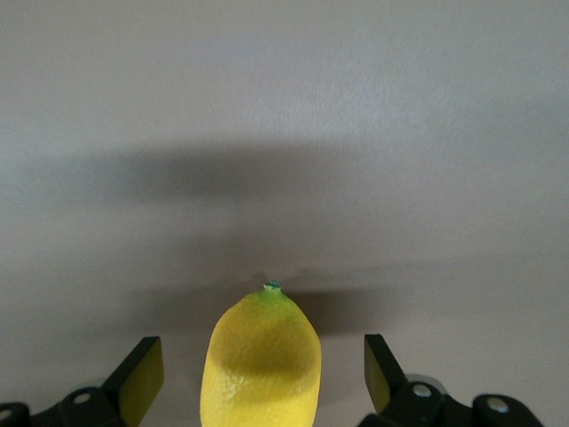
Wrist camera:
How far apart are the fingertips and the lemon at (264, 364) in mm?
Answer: 22
